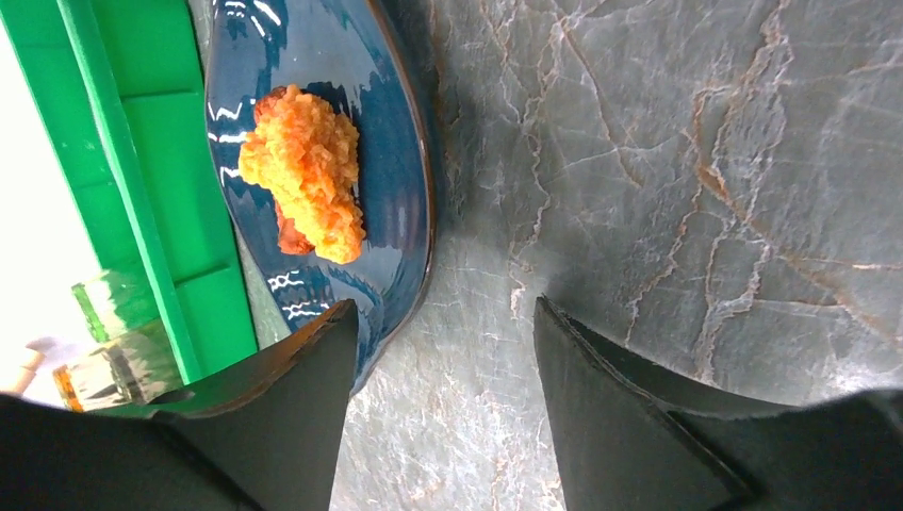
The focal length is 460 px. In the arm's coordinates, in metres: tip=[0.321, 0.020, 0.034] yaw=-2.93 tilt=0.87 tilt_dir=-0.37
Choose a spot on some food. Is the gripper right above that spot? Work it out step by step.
Food: at (304, 170)
Going straight down, the gripper lands at: (496, 281)
Gap right in the image: about -0.054 m
Gap up in the image: about 0.038 m
Image right, in the arm's axes = (cos(yaw), sin(yaw)) = (cos(-2.93), sin(-2.93)) = (-0.978, -0.210)
Image up, in the arm's axes = (-sin(yaw), cos(yaw)) = (0.210, -0.978)
Move = gap right * image right + gap up * image up = -0.054 * (-0.978, -0.210) + 0.038 * (0.210, -0.978) = (0.061, -0.026) m
Goal = tip + move = (0.321, 0.020) + (0.061, -0.026) = (0.382, -0.006) m
Length of the move = sqrt(0.061^2 + (-0.026)^2) = 0.066 m
Lined up (within 0.02 m)? 0.066 >= 0.02, so no
